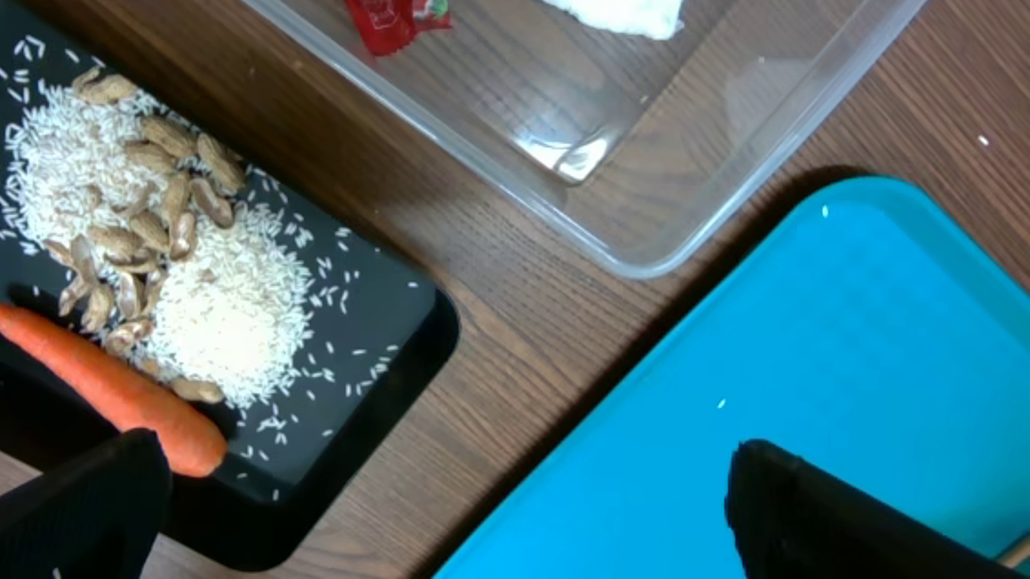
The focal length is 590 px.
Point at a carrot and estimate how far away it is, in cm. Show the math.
Location: (126, 397)
Edges: (8, 304), (217, 465)
Size in the image = √((217 - 8)² + (465 - 304)²) = 264 px
Physical size ≈ 13.0 cm
Depth = focal length · physical size / size in the image = 590 · 13.0 / 264 = 29.1 cm
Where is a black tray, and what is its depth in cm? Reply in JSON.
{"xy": [242, 514], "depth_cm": 32.7}
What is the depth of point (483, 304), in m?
0.310
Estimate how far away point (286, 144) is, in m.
0.282
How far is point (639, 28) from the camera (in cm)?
26.2
